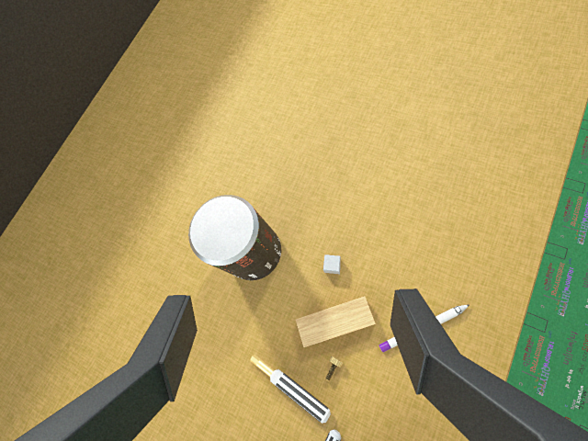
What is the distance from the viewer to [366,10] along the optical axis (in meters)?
0.524

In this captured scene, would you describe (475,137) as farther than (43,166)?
No

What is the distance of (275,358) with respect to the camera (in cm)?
38.8

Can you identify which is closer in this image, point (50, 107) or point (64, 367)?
point (64, 367)

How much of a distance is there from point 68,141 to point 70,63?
12.0cm

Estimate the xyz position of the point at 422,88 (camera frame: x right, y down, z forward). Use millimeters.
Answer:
(177, -182, 462)

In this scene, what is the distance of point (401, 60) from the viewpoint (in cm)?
48.3

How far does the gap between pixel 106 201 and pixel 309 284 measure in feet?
1.093

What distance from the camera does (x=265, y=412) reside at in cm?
37.2

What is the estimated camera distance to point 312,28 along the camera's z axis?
53.3 cm

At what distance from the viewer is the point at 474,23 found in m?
0.479

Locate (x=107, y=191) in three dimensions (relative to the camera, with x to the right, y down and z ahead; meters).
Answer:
(-0.283, -0.044, 0.509)

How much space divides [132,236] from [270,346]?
0.251 m

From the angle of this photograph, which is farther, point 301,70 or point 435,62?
point 301,70

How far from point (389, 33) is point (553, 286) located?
933mm

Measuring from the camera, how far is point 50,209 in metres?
0.519

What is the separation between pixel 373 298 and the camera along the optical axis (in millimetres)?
389
